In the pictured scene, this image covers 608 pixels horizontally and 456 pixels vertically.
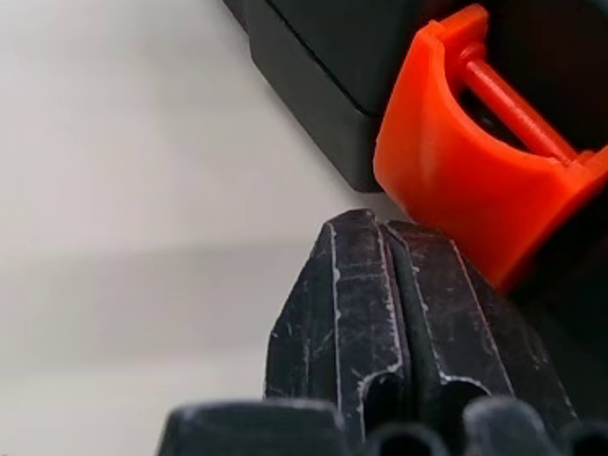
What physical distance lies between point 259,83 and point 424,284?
3.14 inches

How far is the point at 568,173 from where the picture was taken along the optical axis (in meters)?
0.07

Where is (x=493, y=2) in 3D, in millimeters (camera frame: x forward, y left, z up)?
(83, -25, 30)

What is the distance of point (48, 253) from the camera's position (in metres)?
0.12

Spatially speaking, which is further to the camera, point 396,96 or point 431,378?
point 396,96

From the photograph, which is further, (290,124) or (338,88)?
(290,124)

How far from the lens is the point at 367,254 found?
7.8cm

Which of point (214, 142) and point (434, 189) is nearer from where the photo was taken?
point (434, 189)

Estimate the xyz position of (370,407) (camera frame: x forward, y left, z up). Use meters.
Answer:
(0.061, -0.006, -0.017)

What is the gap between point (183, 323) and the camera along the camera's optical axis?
0.11 meters

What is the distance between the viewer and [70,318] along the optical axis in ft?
0.36

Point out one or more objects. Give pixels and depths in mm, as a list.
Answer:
- orange latch (488, 179): 78 mm

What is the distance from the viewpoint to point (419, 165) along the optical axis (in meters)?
0.08

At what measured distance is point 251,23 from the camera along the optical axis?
123 mm

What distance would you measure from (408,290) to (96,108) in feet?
0.28

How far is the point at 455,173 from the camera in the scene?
8.0 centimetres

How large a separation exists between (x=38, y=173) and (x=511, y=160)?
3.52 inches
